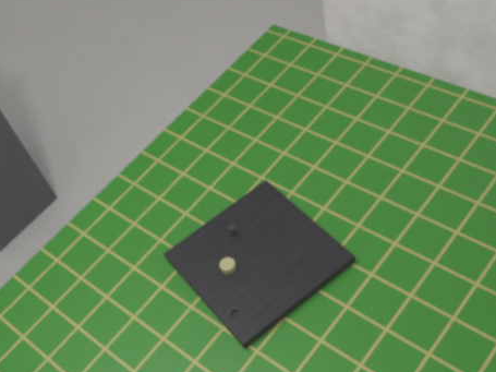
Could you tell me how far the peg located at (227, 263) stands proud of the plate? 0.8 centimetres
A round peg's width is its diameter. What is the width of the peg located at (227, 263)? 1.8 centimetres
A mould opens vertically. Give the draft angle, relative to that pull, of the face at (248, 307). 90 degrees
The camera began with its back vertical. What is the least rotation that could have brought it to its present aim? 49 degrees
